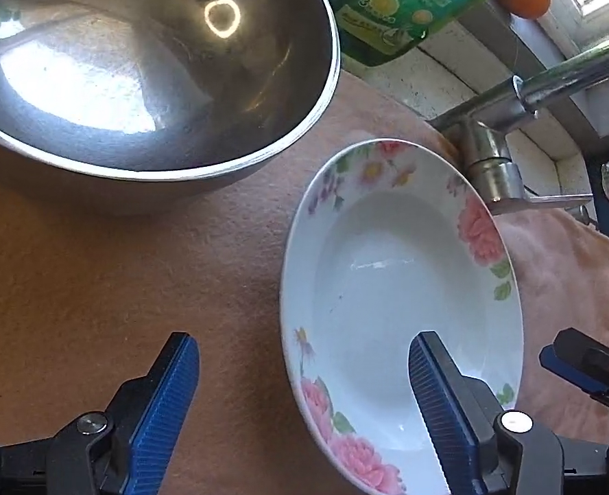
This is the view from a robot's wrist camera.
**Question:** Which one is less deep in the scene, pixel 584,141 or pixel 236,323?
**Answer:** Pixel 236,323 is the nearer one.

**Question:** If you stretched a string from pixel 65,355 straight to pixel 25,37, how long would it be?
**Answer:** Close to 4.2in.

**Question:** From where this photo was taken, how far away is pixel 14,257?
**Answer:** Approximately 4.7in.

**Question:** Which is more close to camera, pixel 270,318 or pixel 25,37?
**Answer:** Looks like pixel 25,37.

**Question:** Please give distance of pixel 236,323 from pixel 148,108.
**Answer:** It's about 3.5in.

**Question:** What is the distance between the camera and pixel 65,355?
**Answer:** Roughly 4.9in from the viewpoint.

